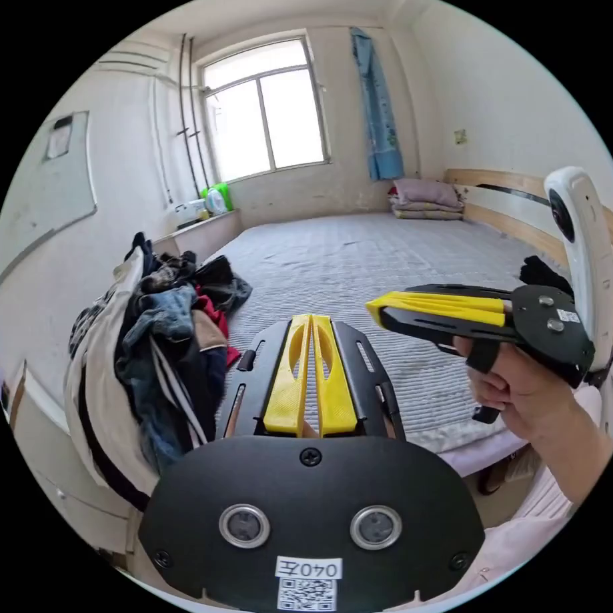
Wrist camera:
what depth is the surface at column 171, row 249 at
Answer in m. Roughly 1.09 meters from the viewpoint.
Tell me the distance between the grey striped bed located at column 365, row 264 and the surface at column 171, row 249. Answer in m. I'd say 1.25 meters.
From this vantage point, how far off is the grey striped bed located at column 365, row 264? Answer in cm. It's roughly 72 centimeters from the lens.
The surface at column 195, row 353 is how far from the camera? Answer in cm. Looks like 31 centimeters.
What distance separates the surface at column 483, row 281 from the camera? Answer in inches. I'd say 19 inches.
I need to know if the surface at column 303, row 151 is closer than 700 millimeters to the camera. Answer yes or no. No.
